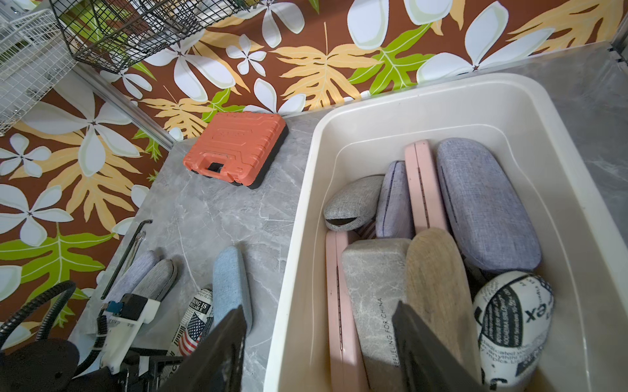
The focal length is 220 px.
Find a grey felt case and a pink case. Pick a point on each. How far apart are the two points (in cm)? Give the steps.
Grey felt case: pixel (489, 219), depth ~ 20.0 cm
Pink case: pixel (426, 200), depth ~ 24.3 cm
Difference in the image plane ~ 3.8 cm
Depth difference = 24.3 - 20.0 = 4.3 cm
Straight-line distance = sqrt(difference in the image plane**2 + depth difference**2) = sqrt(3.8**2 + 4.3**2) = 5.7 cm
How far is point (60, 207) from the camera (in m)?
0.577
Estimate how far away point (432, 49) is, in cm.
46.3
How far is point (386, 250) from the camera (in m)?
0.197
